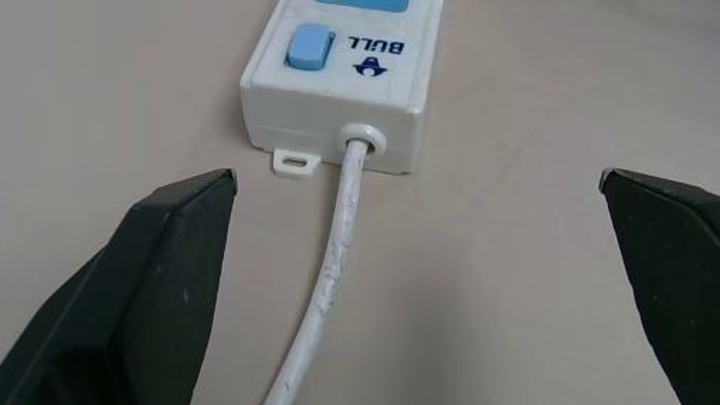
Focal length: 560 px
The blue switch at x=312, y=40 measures 1.2 centimeters across.
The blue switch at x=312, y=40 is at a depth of 17.3 centimeters.
